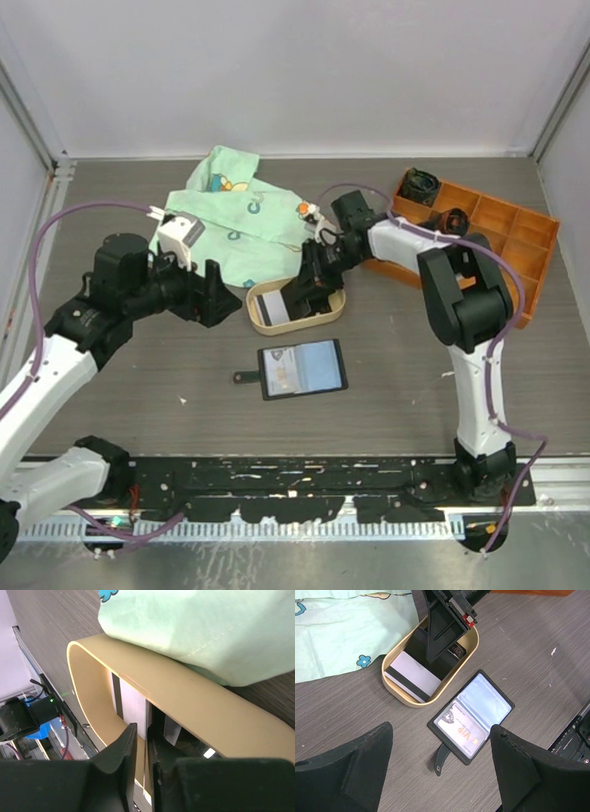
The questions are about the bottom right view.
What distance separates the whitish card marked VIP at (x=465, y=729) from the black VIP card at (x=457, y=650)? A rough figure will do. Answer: About 6 inches.
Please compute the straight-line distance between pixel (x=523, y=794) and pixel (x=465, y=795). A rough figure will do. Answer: About 11 inches.
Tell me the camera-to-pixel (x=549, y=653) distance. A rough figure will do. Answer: About 19 inches.
